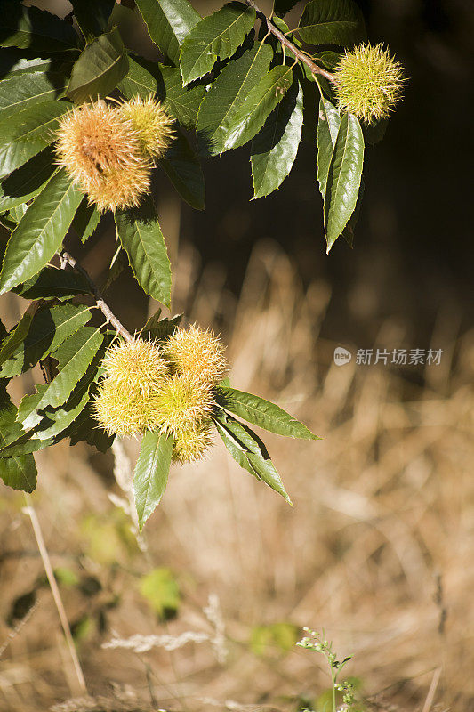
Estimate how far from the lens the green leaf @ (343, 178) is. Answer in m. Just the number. 0.556
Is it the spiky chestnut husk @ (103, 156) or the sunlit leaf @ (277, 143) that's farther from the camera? sunlit leaf
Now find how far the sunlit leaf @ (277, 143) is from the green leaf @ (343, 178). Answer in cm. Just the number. 6.0
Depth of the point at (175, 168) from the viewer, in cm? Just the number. 56.8
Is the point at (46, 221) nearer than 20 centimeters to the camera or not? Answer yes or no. no
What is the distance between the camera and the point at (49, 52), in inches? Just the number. 20.8
